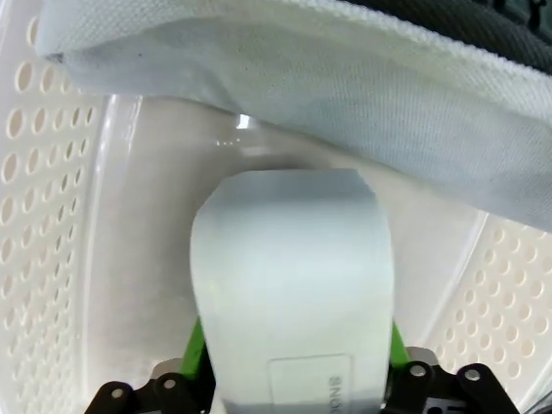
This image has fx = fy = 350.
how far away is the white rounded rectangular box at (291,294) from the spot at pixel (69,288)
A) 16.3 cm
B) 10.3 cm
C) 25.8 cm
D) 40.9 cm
B
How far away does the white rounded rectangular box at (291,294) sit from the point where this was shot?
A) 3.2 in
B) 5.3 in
A
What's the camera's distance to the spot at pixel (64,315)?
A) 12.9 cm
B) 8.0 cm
A
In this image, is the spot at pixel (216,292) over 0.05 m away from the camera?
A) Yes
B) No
A
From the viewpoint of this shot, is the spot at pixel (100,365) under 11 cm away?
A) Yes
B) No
B
